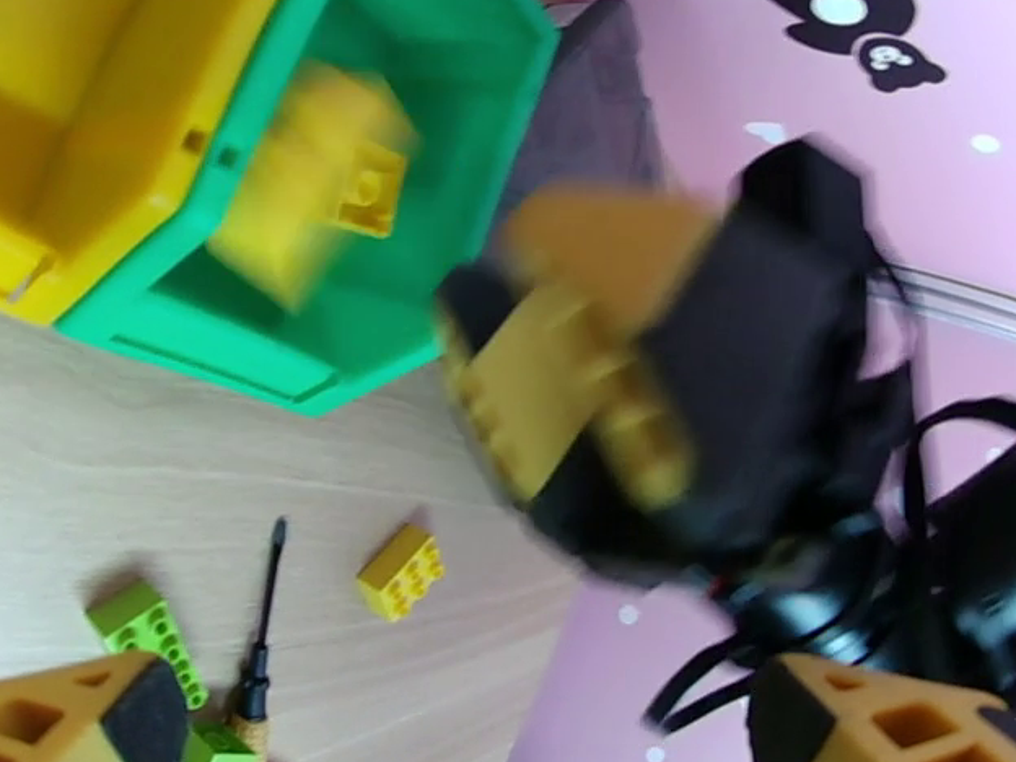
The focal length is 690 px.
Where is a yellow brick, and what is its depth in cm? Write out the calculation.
Position in the image: (404, 567)
Opposite edges: (369, 608), (433, 540)
Size in the image = √((433 − 369)² + (608 − 540)²) = 93 px
Physical size ≈ 5.4 cm
Distance = focal length × physical size / size in the image = 690 × 5.4 / 93 = 40.1 cm
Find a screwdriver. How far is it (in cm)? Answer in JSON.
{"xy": [249, 722], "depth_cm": 29.6}
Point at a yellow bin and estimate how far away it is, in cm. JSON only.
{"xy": [33, 31], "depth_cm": 15.8}
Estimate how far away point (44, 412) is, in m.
0.20
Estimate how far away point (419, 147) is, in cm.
26.3
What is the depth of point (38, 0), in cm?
15.5
